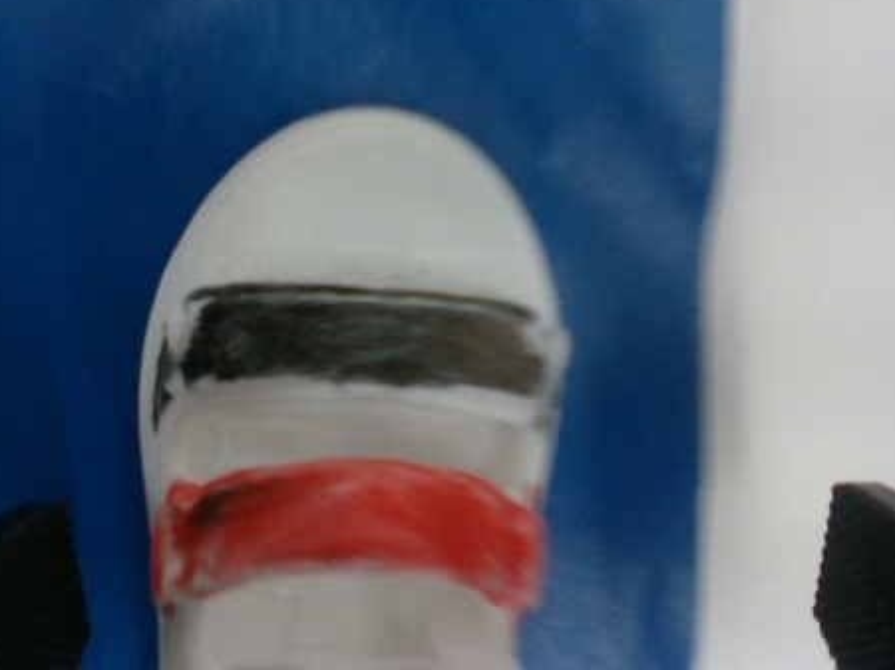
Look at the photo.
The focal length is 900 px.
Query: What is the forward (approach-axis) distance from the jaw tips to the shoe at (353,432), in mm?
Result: 7 millimeters
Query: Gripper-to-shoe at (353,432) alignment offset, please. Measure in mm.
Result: left: 16 millimeters and up: 15 millimeters
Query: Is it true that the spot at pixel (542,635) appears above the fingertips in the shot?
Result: no
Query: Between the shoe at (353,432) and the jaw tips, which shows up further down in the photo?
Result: the jaw tips
